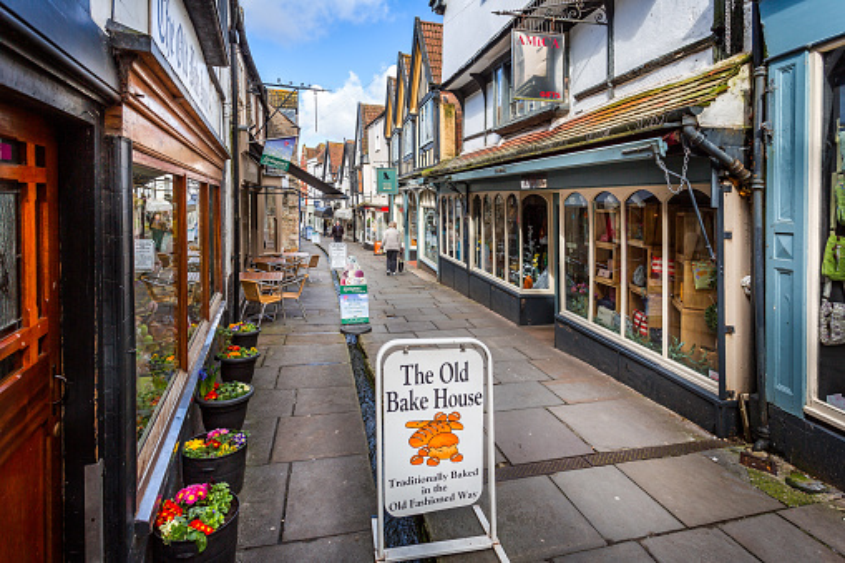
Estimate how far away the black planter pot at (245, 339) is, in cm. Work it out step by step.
Edge pixels: (231, 340), (258, 336)
Actual size ≈ 38.1 cm
Size in the image = √((258 − 231)² + (340 − 336)²) = 27 px
Focal length ≈ 530 px
Distance = focal length × actual size ÷ size in the image = 530 × 38.1 ÷ 27 = 747.9 cm
